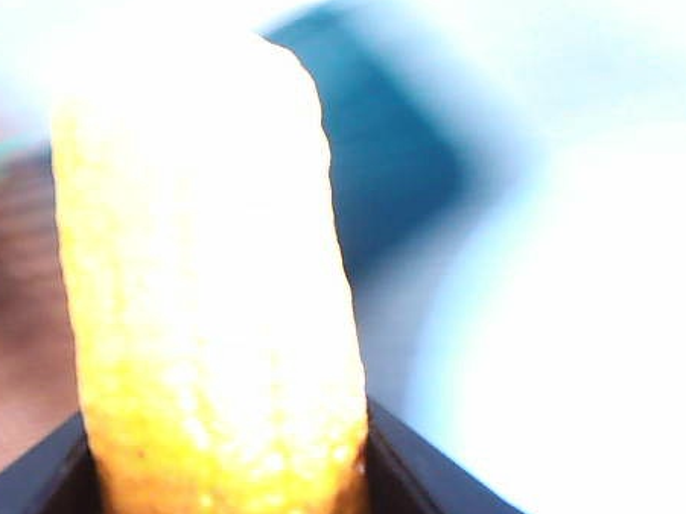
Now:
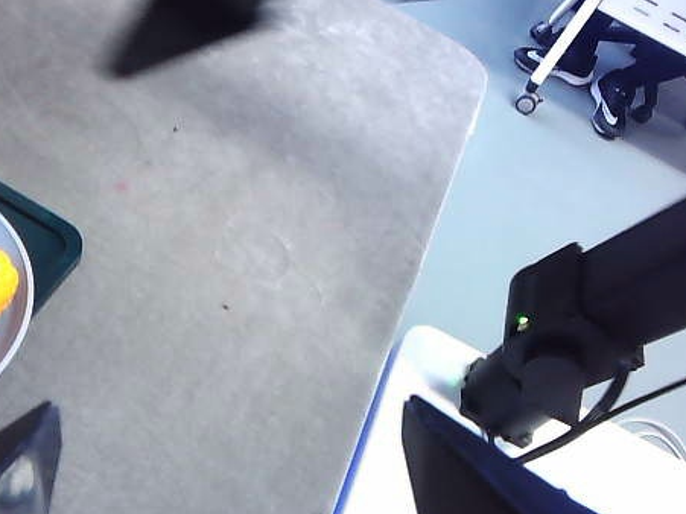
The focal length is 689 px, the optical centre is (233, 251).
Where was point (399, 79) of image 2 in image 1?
out of view
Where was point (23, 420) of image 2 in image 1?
on the gripper
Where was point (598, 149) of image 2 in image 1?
out of view
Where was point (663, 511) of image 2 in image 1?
out of view
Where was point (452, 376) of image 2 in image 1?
out of view
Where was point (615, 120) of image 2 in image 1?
out of view
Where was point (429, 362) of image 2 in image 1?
out of view
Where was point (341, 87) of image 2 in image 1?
out of view
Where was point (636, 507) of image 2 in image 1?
out of view
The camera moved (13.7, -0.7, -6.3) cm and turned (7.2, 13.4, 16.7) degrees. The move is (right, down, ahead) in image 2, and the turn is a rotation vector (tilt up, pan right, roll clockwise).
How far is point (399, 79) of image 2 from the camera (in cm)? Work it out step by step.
Same point in image 1: out of view, so can't triangulate
Depth by eye: about 78.5 cm
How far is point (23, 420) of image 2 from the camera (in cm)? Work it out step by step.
Same point in image 1: it moves with the camera, so can't triangulate
Depth by eye: about 11.1 cm
